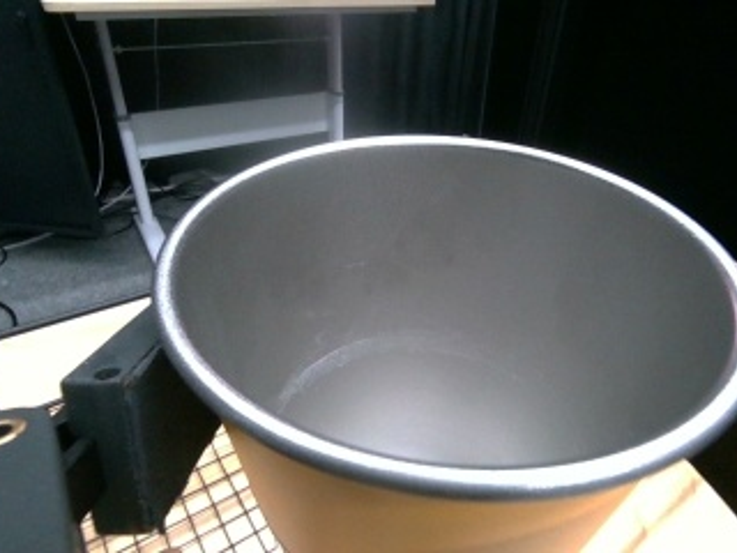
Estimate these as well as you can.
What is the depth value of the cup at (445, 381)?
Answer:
11.2 centimeters
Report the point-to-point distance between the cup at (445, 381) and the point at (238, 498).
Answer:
20.6 centimeters
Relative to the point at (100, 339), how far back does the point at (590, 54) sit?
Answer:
97.0 centimeters
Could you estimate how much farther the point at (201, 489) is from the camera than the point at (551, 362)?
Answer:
17.8 centimeters
